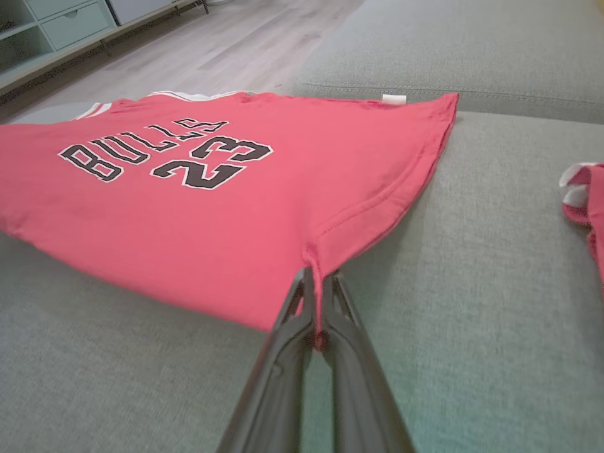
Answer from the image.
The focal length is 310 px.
Looking at this photo, what's the depth of the jersey at pixel (176, 208)?
A) 0.383 m
B) 0.208 m
C) 0.061 m
D) 0.112 m
Answer:
B
Looking at this photo, what's the depth of the spot at (31, 408)?
A) 0.100 m
B) 0.159 m
C) 0.401 m
D) 0.253 m
Answer:
B
Looking at this photo, what's the depth of the spot at (158, 366)?
A) 0.163 m
B) 0.102 m
Answer:
A
Looking at this photo, what's the depth of the spot at (203, 43)?
A) 1.313 m
B) 2.062 m
Answer:
B
